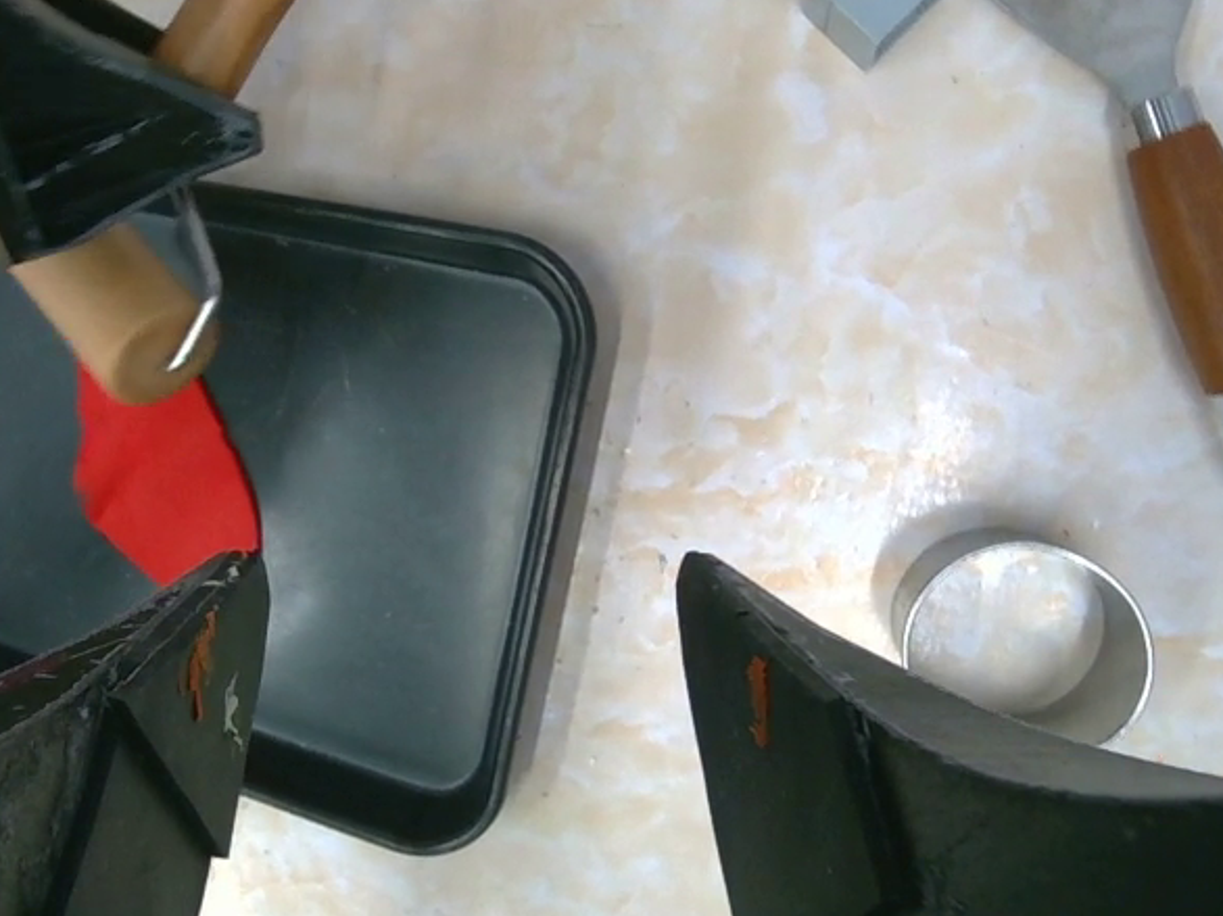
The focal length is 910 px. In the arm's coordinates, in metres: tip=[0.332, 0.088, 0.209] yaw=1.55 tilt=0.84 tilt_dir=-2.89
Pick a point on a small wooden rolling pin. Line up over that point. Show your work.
Small wooden rolling pin: pixel (117, 305)
Where the gripper would land: (626, 467)
Error right in the image ≈ -0.141 m
Error up in the image ≈ 0.054 m
Image right, in the arm's axes = (cos(yaw), sin(yaw)) = (cos(1.55), sin(1.55)) = (0.021, 1.000)
Image up, in the arm's axes = (-sin(yaw), cos(yaw)) = (-1.000, 0.021)
Move = error right · image right + error up · image up = -0.141 · (0.021, 1.000) + 0.054 · (-1.000, 0.021) = (-0.057, -0.140) m
Goal = tip + move = (0.332, 0.088) + (-0.057, -0.140) = (0.275, -0.052) m
Length of the move = √((-0.057)² + (-0.140)²) = 0.151 m
Lined up before moving (within 0.02 m)? 0.151 ≥ 0.02, so no
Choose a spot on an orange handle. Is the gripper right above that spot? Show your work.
Orange handle: pixel (1207, 243)
Where the gripper would land: (626, 467)
Error right in the image ≈ 0.169 m
Error up in the image ≈ 0.072 m
Image right, in the arm's axes = (cos(yaw), sin(yaw)) = (cos(1.55), sin(1.55)) = (0.021, 1.000)
Image up, in the arm's axes = (-sin(yaw), cos(yaw)) = (-1.000, 0.021)
Move = error right · image right + error up · image up = 0.169 · (0.021, 1.000) + 0.072 · (-1.000, 0.021) = (-0.068, 0.171) m
Goal = tip + move = (0.332, 0.088) + (-0.068, 0.171) = (0.264, 0.259) m
Length of the move = √((-0.068)² + 0.171²) = 0.184 m
Lined up (within 0.02 m)? 0.184 ≥ 0.02, so no
